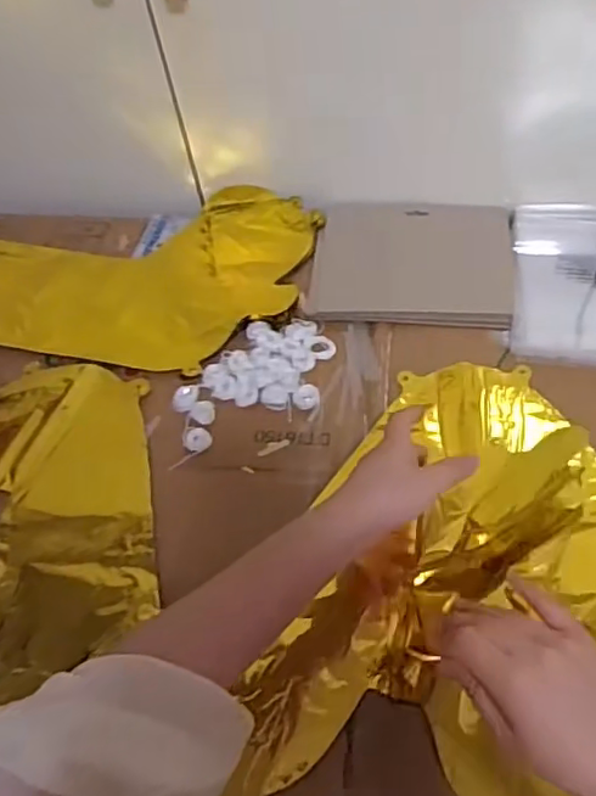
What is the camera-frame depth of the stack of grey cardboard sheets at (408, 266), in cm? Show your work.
Edge pixels: (312, 258), (515, 269)
Physical size across the view: about 20.5 cm
Size in pixels = sqrt((515 - 312)^2 + (269 - 258)^2) = 203 px
Focal length: about 690 px
Distance = focal length * physical size / size in pixels = 690 * 20.5 / 203 = 69.7 cm
